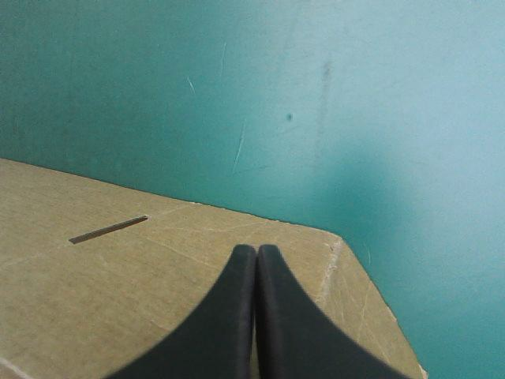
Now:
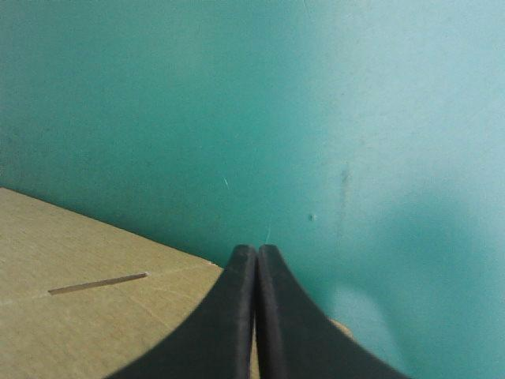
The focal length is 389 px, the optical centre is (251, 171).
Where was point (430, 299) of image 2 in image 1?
[412, 189]
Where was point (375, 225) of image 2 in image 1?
[358, 119]
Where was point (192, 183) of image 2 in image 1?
[152, 88]
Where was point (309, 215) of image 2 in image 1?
[288, 115]
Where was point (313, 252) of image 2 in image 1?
[292, 153]
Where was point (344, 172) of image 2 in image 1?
[326, 65]
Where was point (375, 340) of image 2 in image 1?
[356, 235]
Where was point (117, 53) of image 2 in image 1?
out of view
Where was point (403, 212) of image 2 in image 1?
[388, 103]
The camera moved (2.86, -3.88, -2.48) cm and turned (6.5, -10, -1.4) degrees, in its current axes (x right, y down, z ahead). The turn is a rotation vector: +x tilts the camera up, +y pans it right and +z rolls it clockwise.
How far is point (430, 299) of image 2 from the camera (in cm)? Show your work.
Match in image 1: (412, 189)
Lens distortion: small
Corrected for the turn = (412, 189) rotated by (-6.5, 10, 1.4) degrees = (500, 243)
Parallax in x = 500 − 430 = 70 px
Pixels from centre = 500 − 251 = 249 px
Depth = (focal length × move right − pixels from centre × move ahead) ÷ parallax = (389 × 2.86 − 249 × (-2.48)) ÷ 70 = (1112.54 − (-617.52)) ÷ 70 = 1730.06 ÷ 70 = 24.7 cm
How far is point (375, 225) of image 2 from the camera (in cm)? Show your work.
Match in image 1: (358, 119)
Lens distortion: small
Corrected for the turn = (358, 119) rotated by (-6.5, 10, 1.4) degrees = (435, 165)
Parallax in x = 435 − 375 = 60 px
Pixels from centre = 435 − 251 = 184 px
Depth = (focal length × move right − pixels from centre × move ahead) ÷ parallax = (389 × 2.86 − 184 × (-2.48)) ÷ 60 = (1112.54 − (-456.32)) ÷ 60 = 1568.86 ÷ 60 = 26.1 cm
